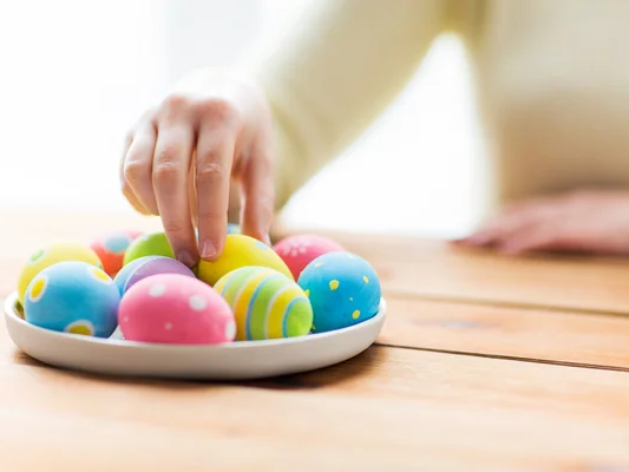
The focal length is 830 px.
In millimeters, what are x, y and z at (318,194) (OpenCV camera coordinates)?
(10, -119, 2359)

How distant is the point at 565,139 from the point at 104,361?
986 mm

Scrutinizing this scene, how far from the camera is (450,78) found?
216 cm

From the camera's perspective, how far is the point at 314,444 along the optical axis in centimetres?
48

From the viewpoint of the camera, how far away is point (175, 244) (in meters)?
0.72

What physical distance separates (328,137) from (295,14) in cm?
21

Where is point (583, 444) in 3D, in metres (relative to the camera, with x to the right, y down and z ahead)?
(0.16, 0.13, 0.50)

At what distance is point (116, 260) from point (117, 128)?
5.89ft

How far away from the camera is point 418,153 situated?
90.5 inches

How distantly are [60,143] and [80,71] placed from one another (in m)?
0.27

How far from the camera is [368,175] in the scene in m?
2.33

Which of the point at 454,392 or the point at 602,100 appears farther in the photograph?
the point at 602,100

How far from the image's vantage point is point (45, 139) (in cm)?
256

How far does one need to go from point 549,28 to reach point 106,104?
1.48 metres

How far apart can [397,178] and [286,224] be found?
3.61ft

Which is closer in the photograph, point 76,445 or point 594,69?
point 76,445

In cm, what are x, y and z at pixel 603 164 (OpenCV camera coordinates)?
(47, -12, 135)

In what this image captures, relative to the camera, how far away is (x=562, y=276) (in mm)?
1018

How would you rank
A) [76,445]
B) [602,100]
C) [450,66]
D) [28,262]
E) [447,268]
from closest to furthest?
[76,445]
[28,262]
[447,268]
[602,100]
[450,66]

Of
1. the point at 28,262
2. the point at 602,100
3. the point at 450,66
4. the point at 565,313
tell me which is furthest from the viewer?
the point at 450,66

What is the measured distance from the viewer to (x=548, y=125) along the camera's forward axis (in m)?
1.36

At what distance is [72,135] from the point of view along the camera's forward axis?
253cm

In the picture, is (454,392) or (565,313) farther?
(565,313)
